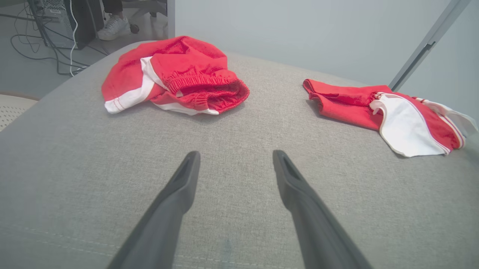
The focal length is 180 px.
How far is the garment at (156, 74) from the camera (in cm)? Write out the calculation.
Physical span ≈ 17.4 cm
Edges: (108, 74), (236, 76)
Span in the image = √((236 − 108)² + (76 − 74)²) = 128 px
Distance from the camera = focal length × physical span ÷ span in the image = 180 × 17.4 ÷ 128 = 24.5 cm
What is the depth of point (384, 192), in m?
0.22
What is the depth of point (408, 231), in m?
0.20
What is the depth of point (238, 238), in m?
0.17
